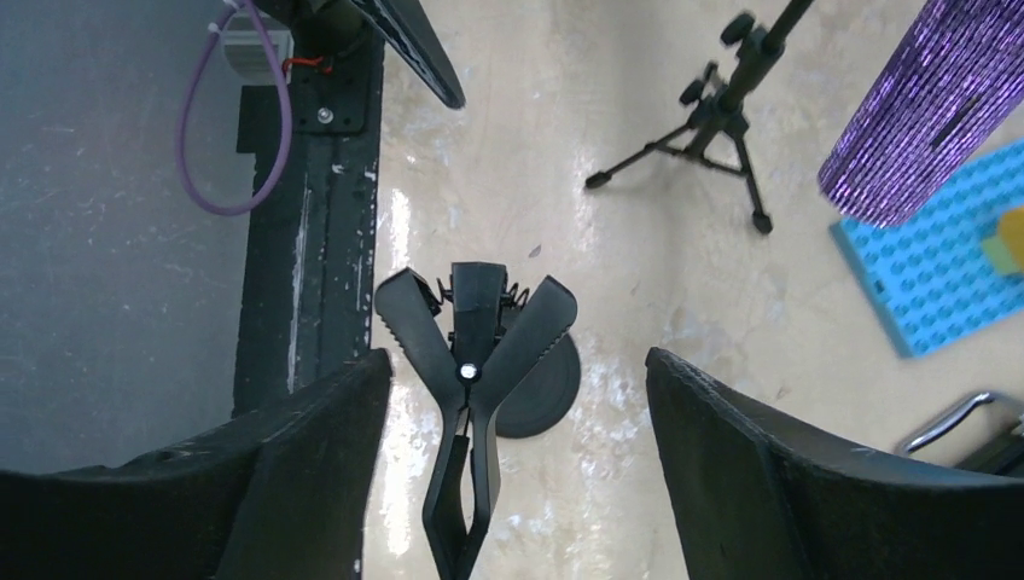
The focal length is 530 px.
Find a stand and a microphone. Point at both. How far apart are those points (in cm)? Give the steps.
Stand: pixel (716, 117), depth ≈ 37.6 cm
Microphone: pixel (947, 91), depth ≈ 15.2 cm
Offset in the image plane ≈ 7.1 cm
Depth offset = 37.6 − 15.2 = 22.4 cm
Distance = √(offset in the image plane² + depth offset²) = √(7.1² + 22.4²) = 23.5 cm
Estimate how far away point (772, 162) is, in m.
0.467
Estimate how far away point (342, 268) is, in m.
0.455
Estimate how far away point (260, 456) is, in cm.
7.7
